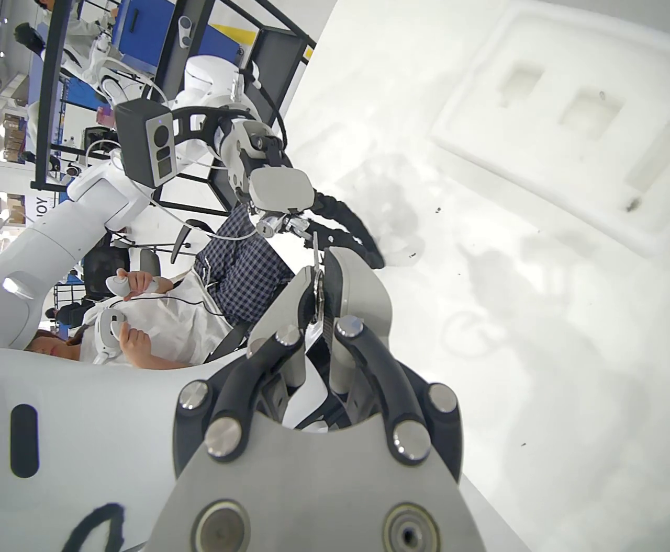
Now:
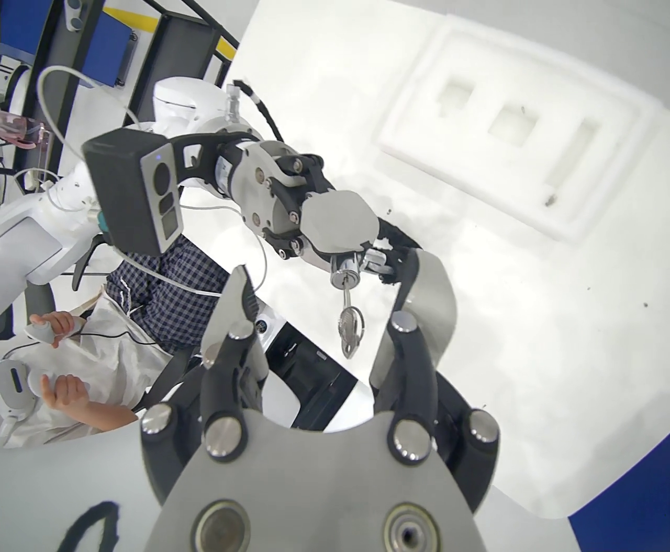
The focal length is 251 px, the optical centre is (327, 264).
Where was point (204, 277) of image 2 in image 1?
[267, 264]
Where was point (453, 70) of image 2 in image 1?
[520, 56]
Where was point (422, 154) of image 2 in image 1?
[477, 148]
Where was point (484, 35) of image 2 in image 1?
[556, 16]
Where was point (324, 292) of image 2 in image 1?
hidden
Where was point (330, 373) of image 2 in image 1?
hidden
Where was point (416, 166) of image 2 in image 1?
[472, 161]
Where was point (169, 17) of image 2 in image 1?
[266, 31]
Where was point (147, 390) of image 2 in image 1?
[211, 353]
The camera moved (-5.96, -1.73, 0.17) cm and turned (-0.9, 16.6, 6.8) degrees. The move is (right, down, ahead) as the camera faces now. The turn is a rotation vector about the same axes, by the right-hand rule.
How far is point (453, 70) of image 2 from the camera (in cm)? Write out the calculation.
In image 1: (520, 56)
Lens distortion: too large to triangulate
Estimated depth ≈ 34.8 cm
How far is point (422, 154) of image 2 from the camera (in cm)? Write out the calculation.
In image 1: (477, 148)
Lens distortion: too large to triangulate
Estimated depth ≈ 37.3 cm
